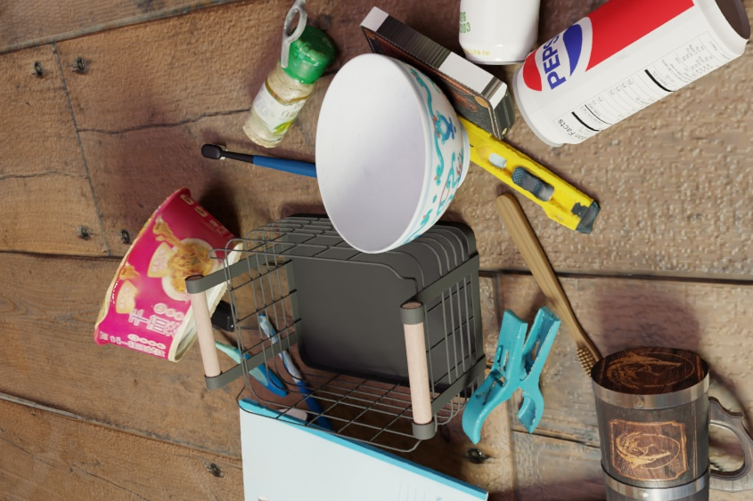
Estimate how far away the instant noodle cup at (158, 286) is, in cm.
80.9
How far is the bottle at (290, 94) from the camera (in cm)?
71.1
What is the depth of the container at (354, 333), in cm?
71.5
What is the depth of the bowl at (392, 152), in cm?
62.1
